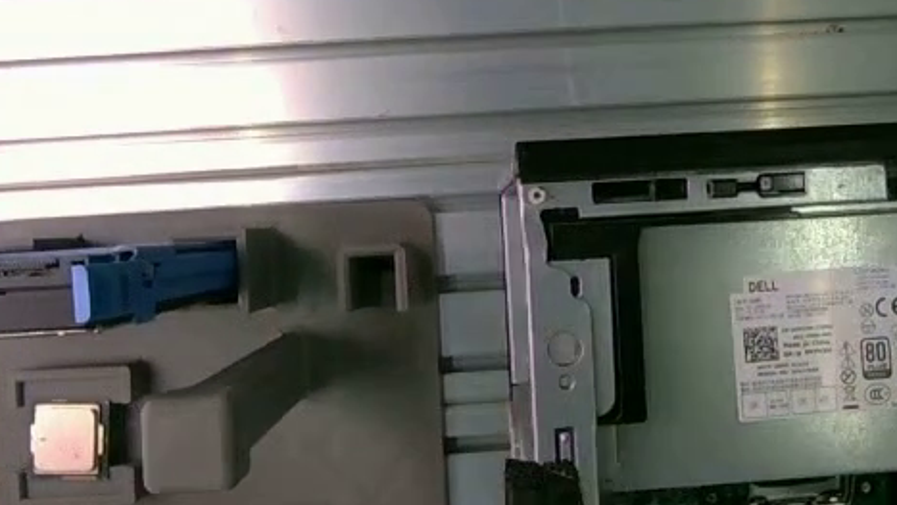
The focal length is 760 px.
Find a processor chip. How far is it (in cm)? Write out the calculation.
Location: (68, 431)
Edges: (67, 404), (67, 477)
Size in pixels = 477 − 404 = 73 px
Actual size ≈ 3.4 cm
Distance from the camera = focal length × actual size ÷ size in pixels = 760 × 3.4 ÷ 73 = 35.4 cm
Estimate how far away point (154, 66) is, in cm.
38.0
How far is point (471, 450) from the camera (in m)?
0.377
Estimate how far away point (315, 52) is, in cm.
38.2
